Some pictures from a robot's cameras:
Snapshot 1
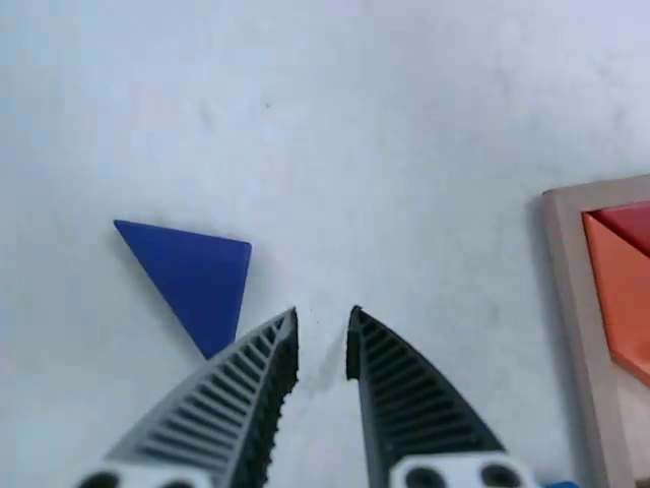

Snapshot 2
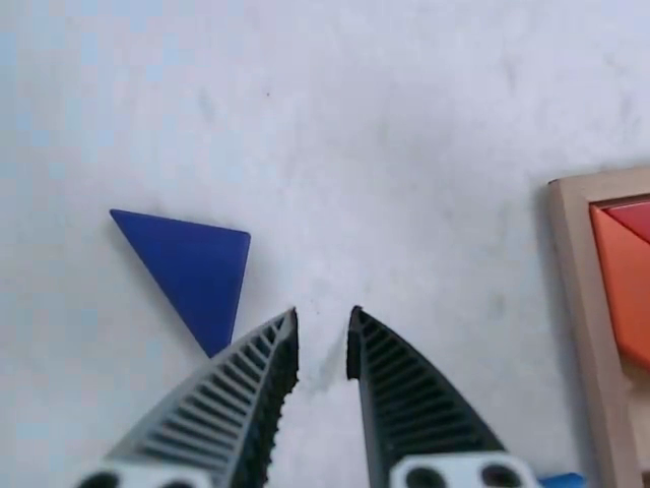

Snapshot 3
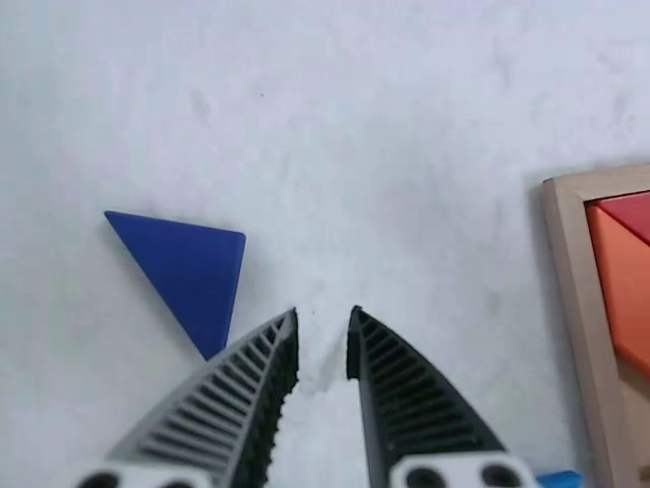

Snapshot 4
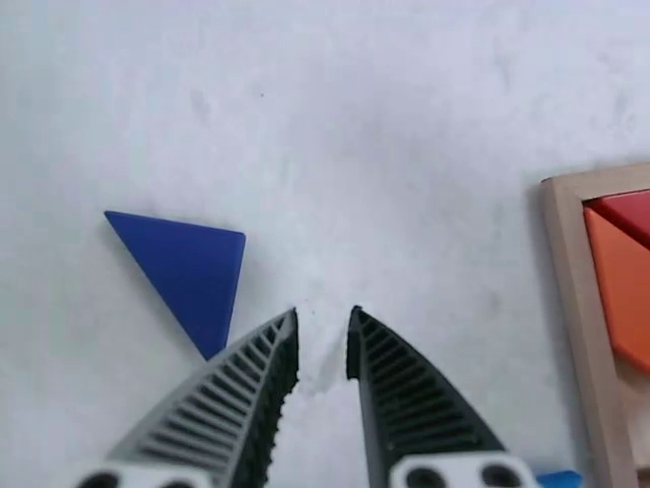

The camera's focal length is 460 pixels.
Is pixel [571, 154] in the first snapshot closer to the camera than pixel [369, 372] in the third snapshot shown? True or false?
false
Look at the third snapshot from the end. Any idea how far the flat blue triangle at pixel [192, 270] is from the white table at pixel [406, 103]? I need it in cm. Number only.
9.3
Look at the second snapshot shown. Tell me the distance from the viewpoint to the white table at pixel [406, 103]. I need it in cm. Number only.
16.2
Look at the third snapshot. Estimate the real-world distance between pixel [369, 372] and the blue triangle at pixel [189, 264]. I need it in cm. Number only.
7.5
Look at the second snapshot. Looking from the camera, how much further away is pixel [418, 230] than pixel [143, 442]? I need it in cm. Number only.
7.7
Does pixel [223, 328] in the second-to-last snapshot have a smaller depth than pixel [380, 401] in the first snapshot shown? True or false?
false
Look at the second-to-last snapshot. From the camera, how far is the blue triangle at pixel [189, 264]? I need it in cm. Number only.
14.7
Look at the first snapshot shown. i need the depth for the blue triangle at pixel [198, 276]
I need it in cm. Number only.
15.1
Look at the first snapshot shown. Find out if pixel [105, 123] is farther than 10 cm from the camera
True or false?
true
